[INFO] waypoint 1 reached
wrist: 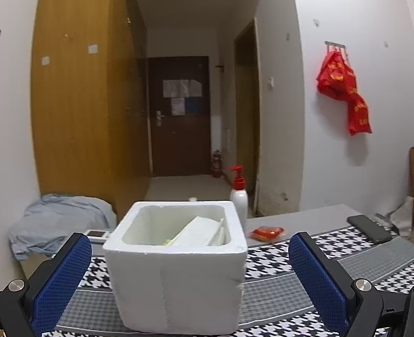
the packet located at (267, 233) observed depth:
58 centimetres
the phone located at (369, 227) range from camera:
56 centimetres
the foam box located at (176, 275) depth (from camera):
27 centimetres
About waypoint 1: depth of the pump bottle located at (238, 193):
53 centimetres
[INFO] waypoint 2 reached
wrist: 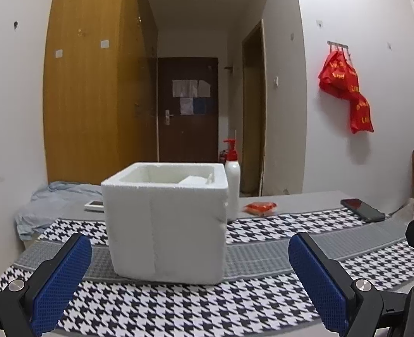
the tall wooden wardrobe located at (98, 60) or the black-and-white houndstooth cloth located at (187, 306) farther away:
the tall wooden wardrobe
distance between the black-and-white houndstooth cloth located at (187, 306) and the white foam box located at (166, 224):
12 centimetres
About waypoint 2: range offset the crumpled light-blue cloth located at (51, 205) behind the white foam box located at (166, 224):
90 centimetres
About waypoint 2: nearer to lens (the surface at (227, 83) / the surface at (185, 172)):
the surface at (185, 172)
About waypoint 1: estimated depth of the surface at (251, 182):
303 centimetres
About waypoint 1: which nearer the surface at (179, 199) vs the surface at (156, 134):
the surface at (179, 199)
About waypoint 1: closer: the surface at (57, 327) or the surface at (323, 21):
the surface at (57, 327)
